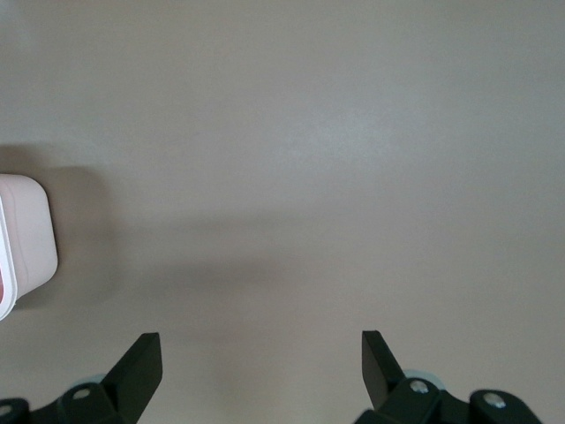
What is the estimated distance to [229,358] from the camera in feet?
2.083

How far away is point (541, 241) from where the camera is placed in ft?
1.940

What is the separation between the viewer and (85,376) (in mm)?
646

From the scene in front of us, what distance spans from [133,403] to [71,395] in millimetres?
26

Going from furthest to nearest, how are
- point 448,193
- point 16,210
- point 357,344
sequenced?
point 357,344, point 448,193, point 16,210

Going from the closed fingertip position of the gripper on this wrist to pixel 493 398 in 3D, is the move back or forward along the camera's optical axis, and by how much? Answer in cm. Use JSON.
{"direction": "back", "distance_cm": 6.8}

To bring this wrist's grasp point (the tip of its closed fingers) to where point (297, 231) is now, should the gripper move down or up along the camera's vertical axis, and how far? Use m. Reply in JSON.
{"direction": "up", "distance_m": 0.027}

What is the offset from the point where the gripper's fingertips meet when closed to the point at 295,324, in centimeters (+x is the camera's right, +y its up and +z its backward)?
(3.0, -14.3, -45.9)

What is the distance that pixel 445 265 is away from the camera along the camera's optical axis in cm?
60.2

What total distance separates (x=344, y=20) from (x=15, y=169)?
0.619 meters

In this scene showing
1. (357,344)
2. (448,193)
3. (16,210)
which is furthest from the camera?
(357,344)

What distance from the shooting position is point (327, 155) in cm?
58.2

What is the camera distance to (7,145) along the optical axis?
1.934ft

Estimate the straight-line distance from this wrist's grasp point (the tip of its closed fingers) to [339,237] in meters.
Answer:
0.449

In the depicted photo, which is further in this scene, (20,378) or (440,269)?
(20,378)

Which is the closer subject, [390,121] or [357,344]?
[390,121]

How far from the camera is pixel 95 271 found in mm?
618

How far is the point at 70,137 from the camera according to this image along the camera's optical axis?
0.586 m

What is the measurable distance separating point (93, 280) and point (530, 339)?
2.639 ft

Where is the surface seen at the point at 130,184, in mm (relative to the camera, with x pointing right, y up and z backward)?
(-270, 51, -595)

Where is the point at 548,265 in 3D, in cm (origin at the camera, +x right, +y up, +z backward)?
(46.6, -9.2, -59.7)

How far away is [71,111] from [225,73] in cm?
27.4

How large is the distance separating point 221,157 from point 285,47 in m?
0.211

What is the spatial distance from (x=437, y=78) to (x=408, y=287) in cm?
36.0

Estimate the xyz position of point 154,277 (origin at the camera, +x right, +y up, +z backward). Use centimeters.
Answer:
(-23.5, -11.7, -61.7)

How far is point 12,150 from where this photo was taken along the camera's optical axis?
591mm
